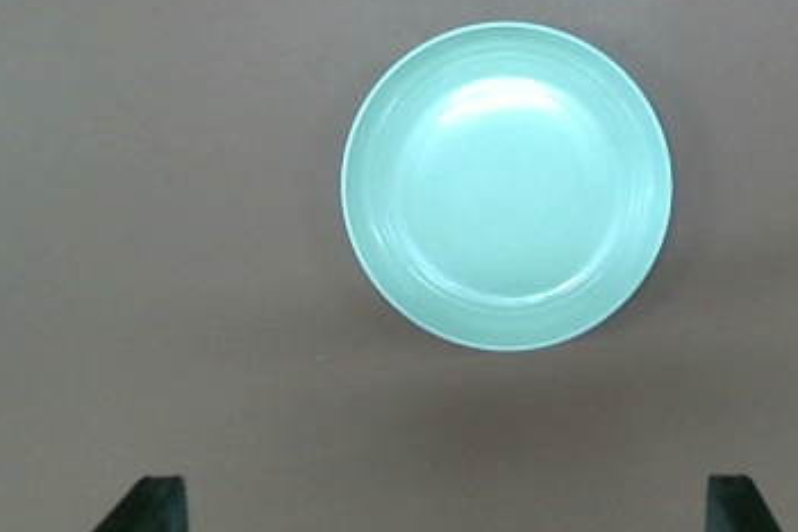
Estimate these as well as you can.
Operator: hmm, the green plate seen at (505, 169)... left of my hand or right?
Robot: right
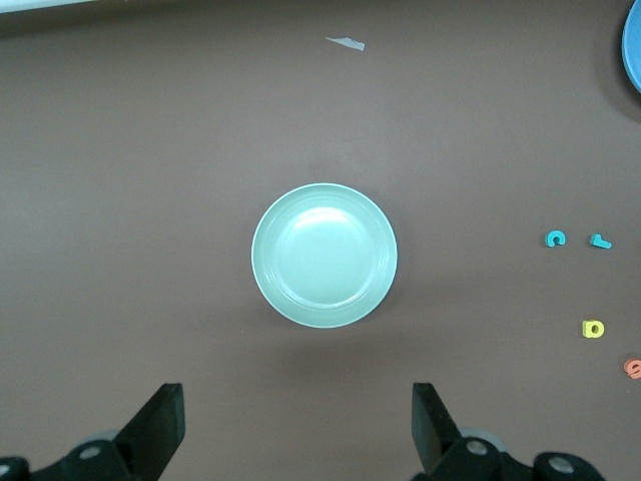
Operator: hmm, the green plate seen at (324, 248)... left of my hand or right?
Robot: right
